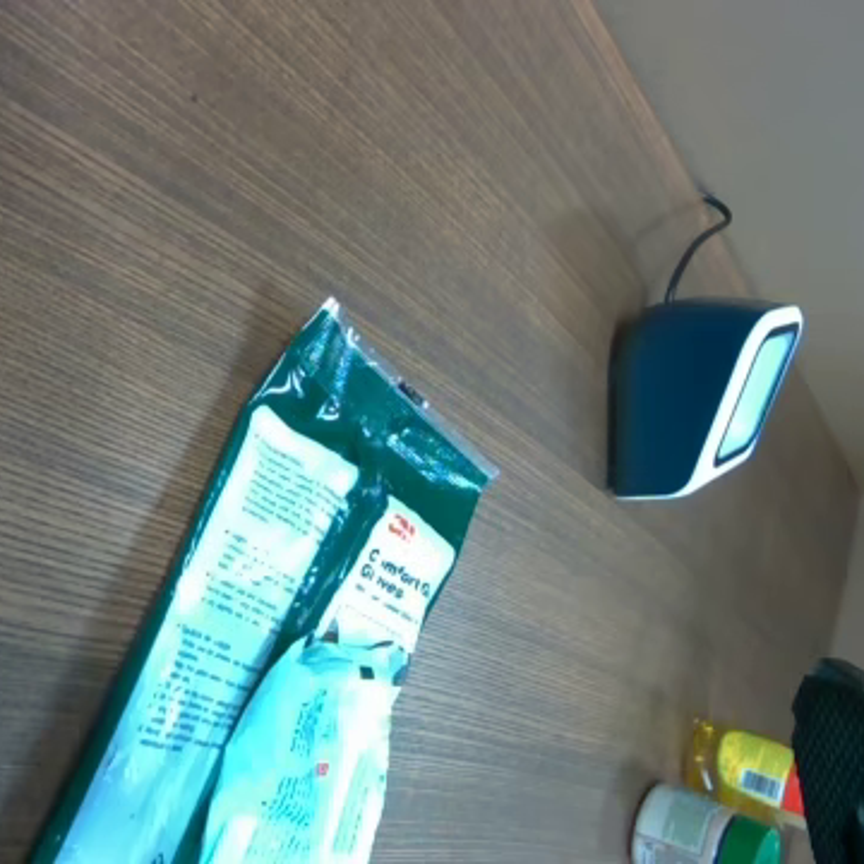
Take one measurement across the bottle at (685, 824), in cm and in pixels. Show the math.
Actual size ≈ 8.3 cm
Edges: (637, 824), (762, 824)
Size in the image = 762 − 637 = 125 px
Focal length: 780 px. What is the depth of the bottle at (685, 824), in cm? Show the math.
Depth = focal length × actual size ÷ size in the image = 780 × 8.3 ÷ 125 = 51.8 cm
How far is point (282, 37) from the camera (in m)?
0.271
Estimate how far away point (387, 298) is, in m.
0.322
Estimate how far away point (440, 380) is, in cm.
35.2
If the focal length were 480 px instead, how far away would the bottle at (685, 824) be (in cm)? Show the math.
Depth = focal length × actual size ÷ size in the image = 480 × 8.3 ÷ 125 = 31.9 cm
